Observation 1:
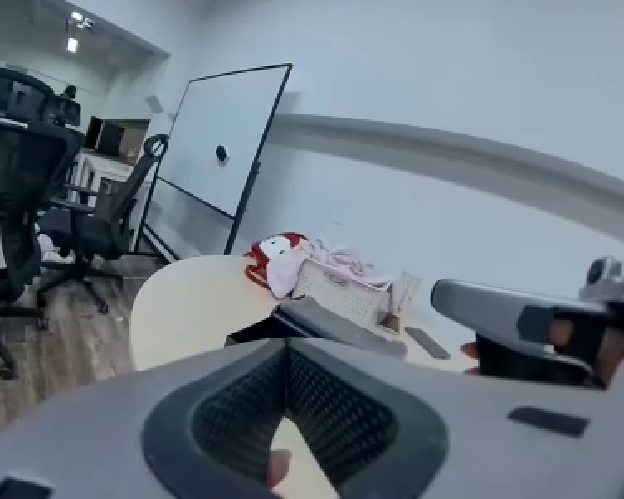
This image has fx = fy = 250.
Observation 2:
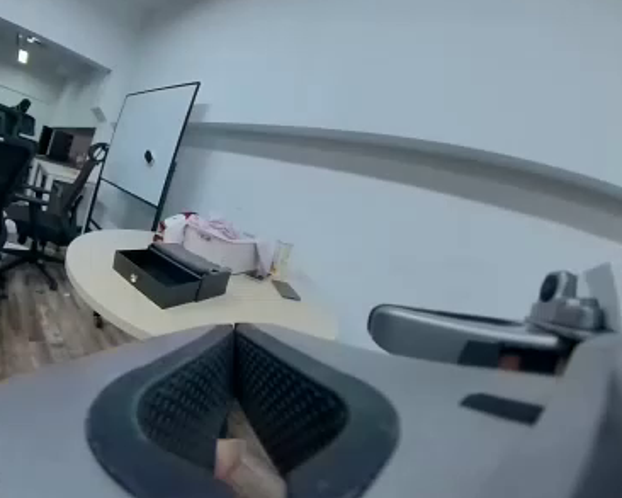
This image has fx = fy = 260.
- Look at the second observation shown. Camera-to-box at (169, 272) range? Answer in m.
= 0.7
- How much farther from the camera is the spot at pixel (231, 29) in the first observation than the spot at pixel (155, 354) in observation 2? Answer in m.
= 1.6
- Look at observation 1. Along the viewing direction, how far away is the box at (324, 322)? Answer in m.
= 0.5
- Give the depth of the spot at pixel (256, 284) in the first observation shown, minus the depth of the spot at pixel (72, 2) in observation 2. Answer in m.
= -0.4
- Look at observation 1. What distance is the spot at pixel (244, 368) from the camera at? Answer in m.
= 0.1
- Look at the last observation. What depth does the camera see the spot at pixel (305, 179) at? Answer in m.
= 1.3
